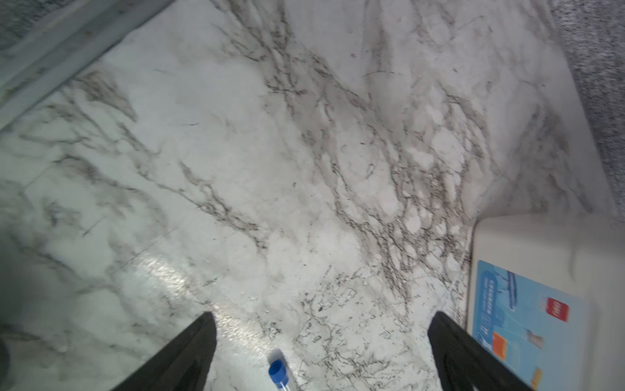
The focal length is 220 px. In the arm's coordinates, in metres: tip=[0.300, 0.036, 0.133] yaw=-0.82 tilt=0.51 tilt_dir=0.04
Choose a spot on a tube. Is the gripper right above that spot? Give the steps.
Tube: pixel (277, 371)
Where the gripper would land: (274, 245)
Offset right in the image ≈ -0.001 m
Offset up in the image ≈ -0.115 m
Image right, in the arm's axes = (cos(yaw), sin(yaw)) = (cos(-0.82), sin(-0.82)) = (0.682, -0.731)
Image up, in the arm's axes = (-sin(yaw), cos(yaw)) = (0.731, 0.682)
Move = offset right × image right + offset up × image up = -0.001 × (0.682, -0.731) + (-0.115) × (0.731, 0.682) = (-0.085, -0.078) m
New position = tip + move = (0.300, 0.036) + (-0.085, -0.078) = (0.215, -0.042) m
Distance to move = √((-0.085)² + (-0.078)²) = 0.115 m
Lined up (within 0.02 m)? 0.115 ≥ 0.02, so no
